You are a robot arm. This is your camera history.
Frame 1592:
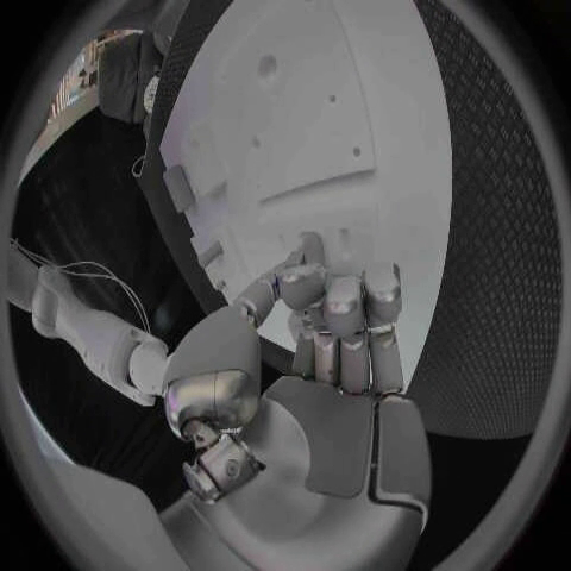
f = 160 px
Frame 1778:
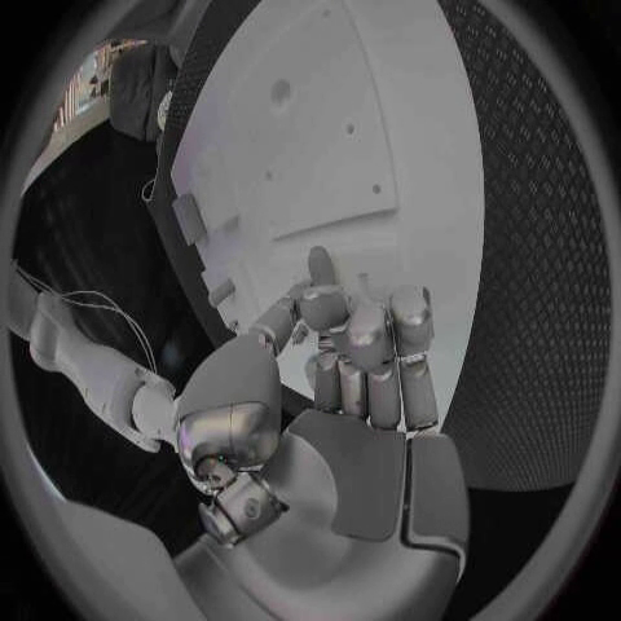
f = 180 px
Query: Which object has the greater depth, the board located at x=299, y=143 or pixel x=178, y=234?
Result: Pixel x=178, y=234.
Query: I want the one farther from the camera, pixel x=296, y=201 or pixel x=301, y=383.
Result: Pixel x=301, y=383.
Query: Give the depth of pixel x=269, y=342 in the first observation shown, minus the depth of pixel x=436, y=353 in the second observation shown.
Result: 0.219m.
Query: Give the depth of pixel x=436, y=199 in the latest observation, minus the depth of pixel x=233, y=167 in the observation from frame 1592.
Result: -0.071m.
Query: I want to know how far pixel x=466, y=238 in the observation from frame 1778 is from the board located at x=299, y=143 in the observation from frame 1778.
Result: About 0.113m.
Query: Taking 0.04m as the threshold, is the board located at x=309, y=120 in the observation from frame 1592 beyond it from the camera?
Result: Yep.
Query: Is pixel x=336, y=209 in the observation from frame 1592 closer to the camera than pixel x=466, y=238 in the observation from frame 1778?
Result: Nope.
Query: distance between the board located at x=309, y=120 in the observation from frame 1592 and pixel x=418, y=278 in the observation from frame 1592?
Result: About 0.125m.
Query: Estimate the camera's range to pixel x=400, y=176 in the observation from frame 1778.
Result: About 0.082m.
